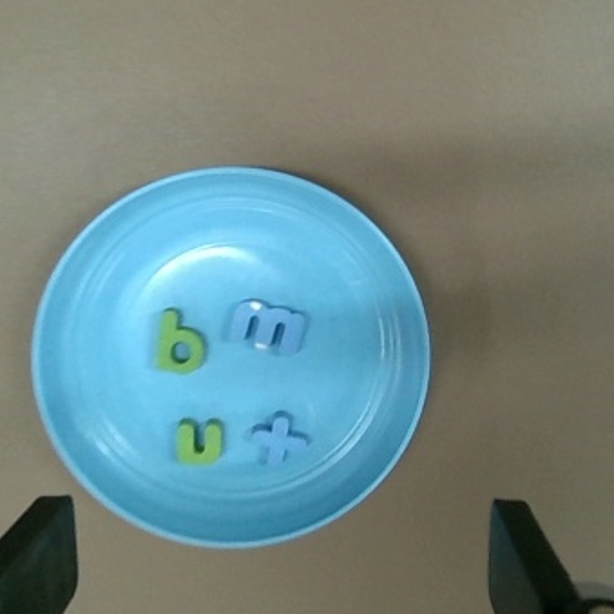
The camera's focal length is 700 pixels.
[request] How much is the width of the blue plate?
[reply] approx. 0.199 meters
